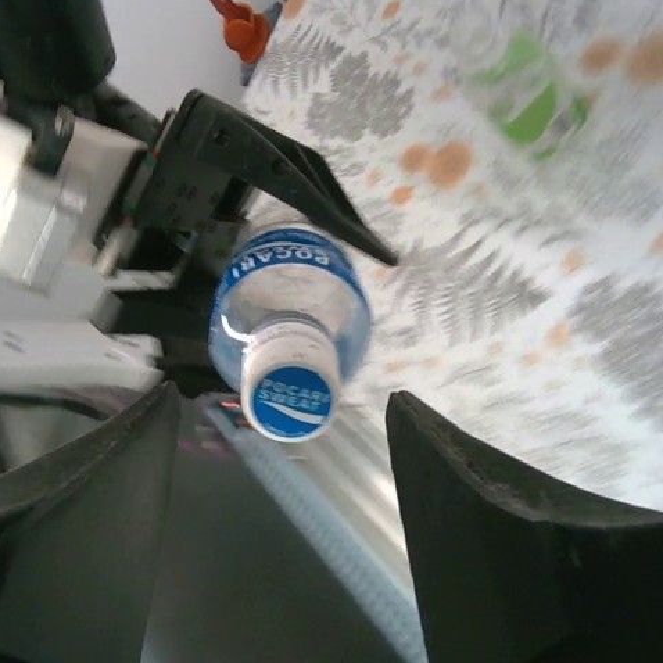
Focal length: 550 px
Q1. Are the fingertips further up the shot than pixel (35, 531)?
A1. Yes.

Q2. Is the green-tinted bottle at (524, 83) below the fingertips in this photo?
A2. No.

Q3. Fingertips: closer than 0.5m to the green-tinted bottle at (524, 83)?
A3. Yes.

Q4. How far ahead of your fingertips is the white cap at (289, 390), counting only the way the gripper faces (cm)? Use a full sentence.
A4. Moving straight along its axis, the tool tip reaches the level of the white cap at (289, 390) after 0.7cm.

